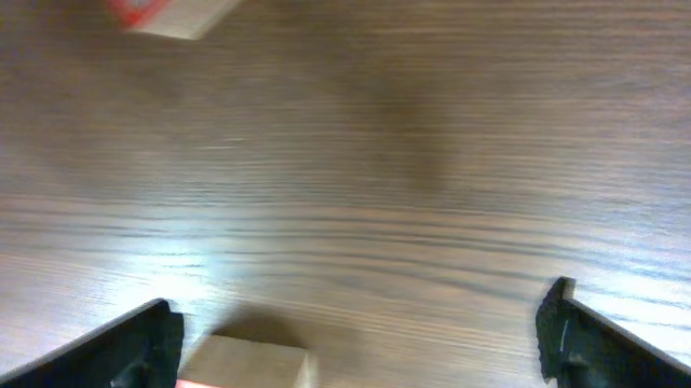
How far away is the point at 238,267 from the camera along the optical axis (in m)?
0.166

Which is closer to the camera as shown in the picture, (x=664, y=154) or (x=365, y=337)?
(x=664, y=154)

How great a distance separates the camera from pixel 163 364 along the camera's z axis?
86 mm

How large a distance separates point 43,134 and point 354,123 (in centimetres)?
15.0

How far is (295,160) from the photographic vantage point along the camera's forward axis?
14.2cm

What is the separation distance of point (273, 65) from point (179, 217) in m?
0.085

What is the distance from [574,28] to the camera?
10.8 centimetres

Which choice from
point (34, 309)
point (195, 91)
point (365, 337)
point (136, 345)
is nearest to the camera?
point (136, 345)

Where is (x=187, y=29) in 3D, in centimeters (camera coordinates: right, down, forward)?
(-5.8, -6.1, 12.9)

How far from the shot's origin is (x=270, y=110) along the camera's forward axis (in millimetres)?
138

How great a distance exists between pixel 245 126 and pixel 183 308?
106 mm

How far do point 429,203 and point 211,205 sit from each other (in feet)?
0.313

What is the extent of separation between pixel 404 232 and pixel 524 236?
0.045 meters

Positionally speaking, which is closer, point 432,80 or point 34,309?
point 432,80

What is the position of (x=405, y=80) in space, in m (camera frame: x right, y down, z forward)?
(0.022, -0.040, 0.124)

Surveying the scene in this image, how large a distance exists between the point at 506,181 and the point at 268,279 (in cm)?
11.2

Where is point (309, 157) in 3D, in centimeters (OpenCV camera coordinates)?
(-1.3, -1.4, 14.1)

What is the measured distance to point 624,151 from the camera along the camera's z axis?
117 mm

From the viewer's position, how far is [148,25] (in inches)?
4.31

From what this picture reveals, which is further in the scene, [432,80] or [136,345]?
[432,80]

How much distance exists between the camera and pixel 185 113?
0.479 feet

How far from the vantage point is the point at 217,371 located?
0.536ft

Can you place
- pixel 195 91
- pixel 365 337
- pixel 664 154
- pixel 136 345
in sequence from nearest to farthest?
pixel 136 345 → pixel 664 154 → pixel 195 91 → pixel 365 337
